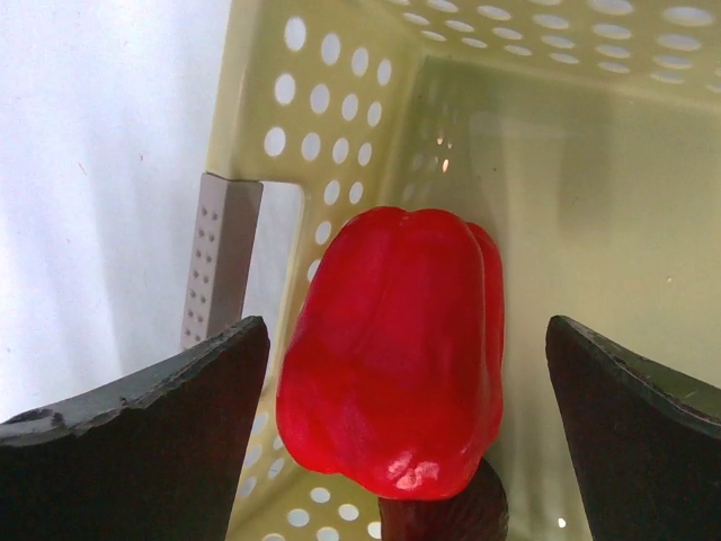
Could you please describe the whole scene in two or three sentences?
A glossy red bell pepper sits in a pale yellowish-green plastic basket with perforated sides, with a dark rounded item partly hidden beside it. Two dark gripper fingers reach in from the lower left and lower right, on either side of the pepper. A white surface is visible outside the basket on the left.

Now find how far the surface at (27,36) is from the red pepper at (394,349).
Straight line: 31.0 centimetres.

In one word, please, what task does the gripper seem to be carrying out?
Grasping

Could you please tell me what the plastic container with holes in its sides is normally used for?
It is normally used for holding, storing or carrying items.

Is the surface at (27,36) nearer the camera than the red pepper at (394,349), or is it the reverse?
The red pepper at (394,349), by the look of it.

How far is the surface at (335,477) from where the picture was taken?
22.3 centimetres, roughly.

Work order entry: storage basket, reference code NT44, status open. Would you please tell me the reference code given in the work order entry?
NT44

